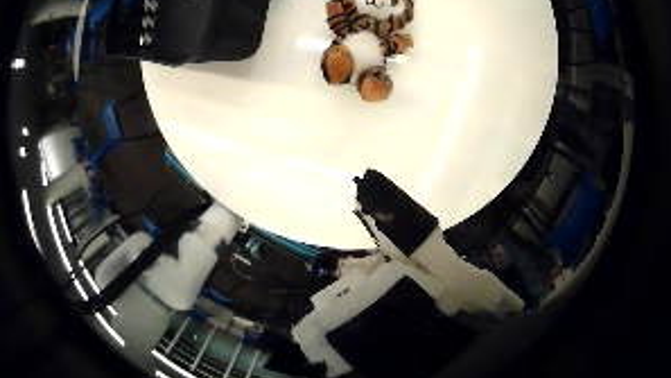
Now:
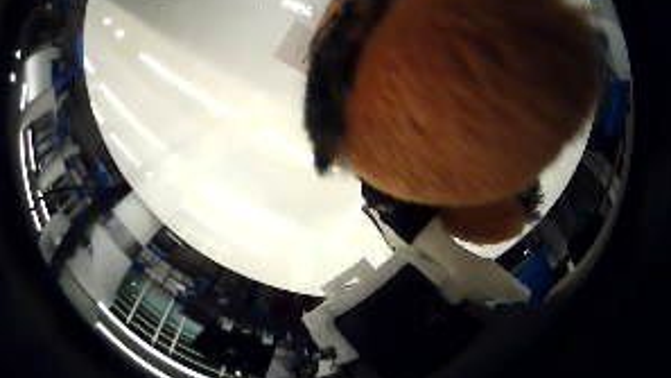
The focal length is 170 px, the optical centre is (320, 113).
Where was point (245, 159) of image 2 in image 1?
[305, 125]
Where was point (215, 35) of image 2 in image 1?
[281, 73]
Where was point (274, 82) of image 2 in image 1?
[311, 85]
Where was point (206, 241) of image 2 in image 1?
[283, 211]
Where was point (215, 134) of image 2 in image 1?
[289, 118]
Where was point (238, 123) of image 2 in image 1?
[299, 108]
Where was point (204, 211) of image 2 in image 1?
[283, 177]
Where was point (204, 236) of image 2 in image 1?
[281, 206]
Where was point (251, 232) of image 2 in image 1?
[315, 178]
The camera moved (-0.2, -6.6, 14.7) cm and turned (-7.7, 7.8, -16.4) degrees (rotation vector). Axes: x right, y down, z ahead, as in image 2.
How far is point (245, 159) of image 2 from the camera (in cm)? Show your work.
In image 1: (305, 125)
Lens distortion: small
Corrected for the turn = (305, 125) rotated by (7.7, -7.8, 16.4) degrees = (282, 94)
Shift in y = 94 - 159 = -65 px
Pixels from centre = 94 - 113 = -19 px
Depth = (focal length * move down - pixels from centre * move ahead) / shift = (170 * (-6.6) - (-19) * 14.7) / (-65) = (-1122 - (-279.3)) / (-65) = -842.7 / (-65) = 13.0 cm
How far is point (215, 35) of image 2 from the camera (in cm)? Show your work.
In image 1: (281, 73)
Lens distortion: too large to triangulate
Estimated depth ≈ 9.6 cm
